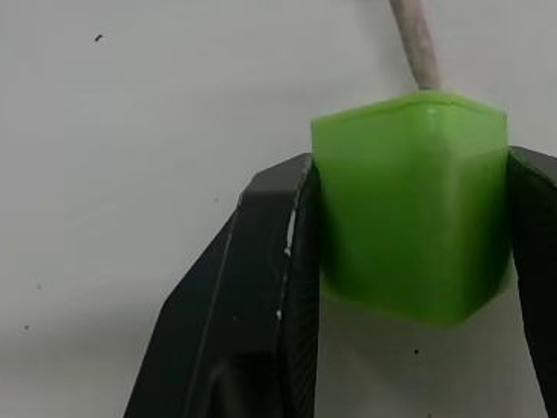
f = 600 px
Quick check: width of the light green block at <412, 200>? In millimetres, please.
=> 27 mm, roughly.
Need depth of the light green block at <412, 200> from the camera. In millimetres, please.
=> The camera is 81 mm from the light green block at <412, 200>.
